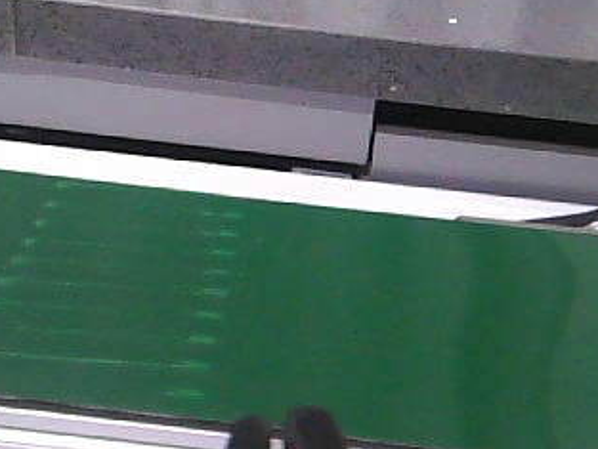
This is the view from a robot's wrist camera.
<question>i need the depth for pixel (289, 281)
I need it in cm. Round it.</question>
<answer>35cm</answer>
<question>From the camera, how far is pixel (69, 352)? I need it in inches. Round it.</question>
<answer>12in</answer>
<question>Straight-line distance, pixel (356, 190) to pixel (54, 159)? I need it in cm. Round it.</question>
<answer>19cm</answer>
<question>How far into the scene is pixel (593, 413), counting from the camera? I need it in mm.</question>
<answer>298mm</answer>
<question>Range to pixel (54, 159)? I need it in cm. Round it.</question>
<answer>58cm</answer>
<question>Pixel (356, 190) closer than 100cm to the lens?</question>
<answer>yes</answer>
